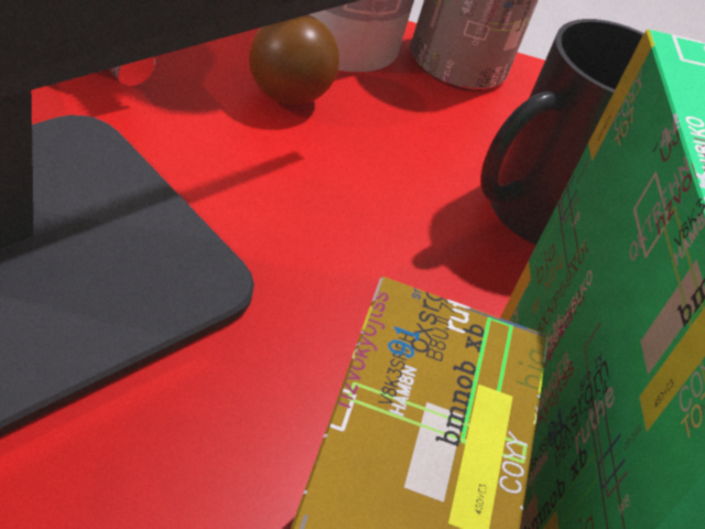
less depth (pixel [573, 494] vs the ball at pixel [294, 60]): Pixel [573, 494]
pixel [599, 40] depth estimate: 54.8cm
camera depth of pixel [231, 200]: 53.4cm
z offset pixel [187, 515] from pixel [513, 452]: 13.1cm
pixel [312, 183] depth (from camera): 55.9cm
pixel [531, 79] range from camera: 69.6cm
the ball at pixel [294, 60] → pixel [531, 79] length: 21.0cm
